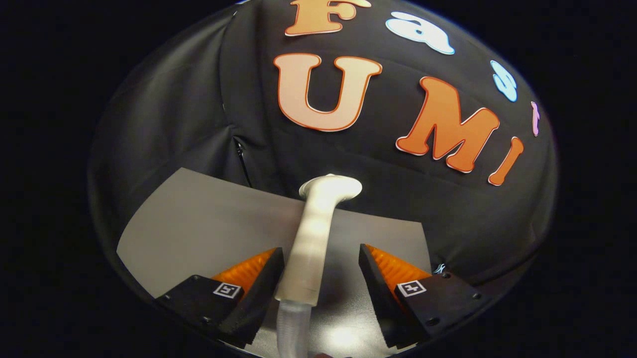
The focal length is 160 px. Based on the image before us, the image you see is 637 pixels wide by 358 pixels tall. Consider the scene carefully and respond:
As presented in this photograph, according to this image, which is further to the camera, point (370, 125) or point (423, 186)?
point (423, 186)

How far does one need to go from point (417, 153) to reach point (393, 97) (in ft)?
0.74

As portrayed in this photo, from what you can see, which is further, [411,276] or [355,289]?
[355,289]

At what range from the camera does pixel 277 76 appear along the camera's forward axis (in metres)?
0.42

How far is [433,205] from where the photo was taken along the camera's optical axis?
1.949 ft

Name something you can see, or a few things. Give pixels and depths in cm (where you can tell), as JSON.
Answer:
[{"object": "white garment steamer", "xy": [318, 223]}, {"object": "zipper", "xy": [240, 154], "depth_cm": 73.6}, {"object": "grey tabletop", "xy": [199, 223], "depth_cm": 18.5}, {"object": "ribbed pale hose", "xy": [292, 328]}, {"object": "black cloth wall", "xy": [199, 109], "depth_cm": 41.9}]

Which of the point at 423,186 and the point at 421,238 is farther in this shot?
the point at 423,186

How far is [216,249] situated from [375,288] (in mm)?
190

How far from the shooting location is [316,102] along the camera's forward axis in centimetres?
45.6

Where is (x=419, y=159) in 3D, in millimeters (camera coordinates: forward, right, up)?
(489, 334, 103)

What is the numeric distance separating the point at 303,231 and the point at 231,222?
115 mm

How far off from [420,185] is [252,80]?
2.599 ft

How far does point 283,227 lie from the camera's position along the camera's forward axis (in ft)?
0.68

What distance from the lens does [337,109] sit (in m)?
0.46

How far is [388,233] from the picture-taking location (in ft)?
0.74

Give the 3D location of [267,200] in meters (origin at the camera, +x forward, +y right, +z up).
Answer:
(0.245, -0.086, -0.027)

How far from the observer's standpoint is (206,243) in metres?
0.17

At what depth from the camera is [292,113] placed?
0.51 meters
